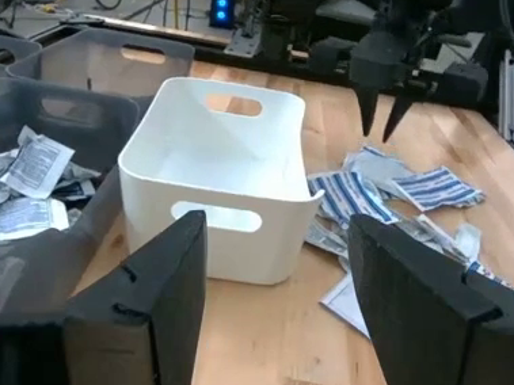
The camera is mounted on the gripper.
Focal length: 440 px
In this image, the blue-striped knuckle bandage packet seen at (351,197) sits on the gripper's right.
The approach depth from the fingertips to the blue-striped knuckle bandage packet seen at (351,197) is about 27.9 centimetres.
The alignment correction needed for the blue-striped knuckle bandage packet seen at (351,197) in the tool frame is 9.2 centimetres right and 12.4 centimetres down.
